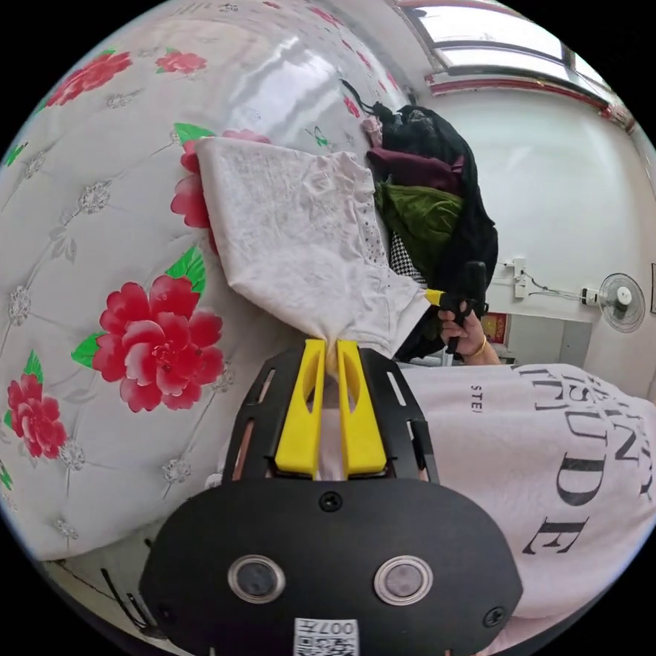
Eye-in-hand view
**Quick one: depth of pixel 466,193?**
47.3 cm

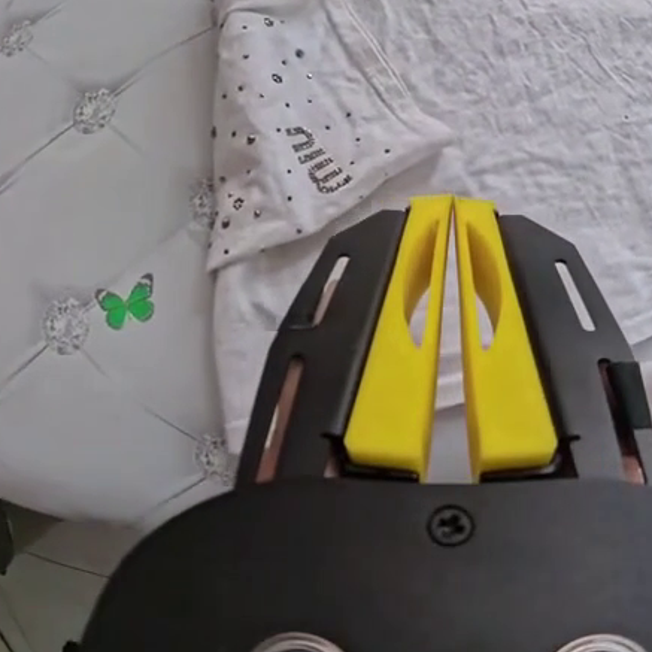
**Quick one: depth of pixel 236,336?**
24.4 cm

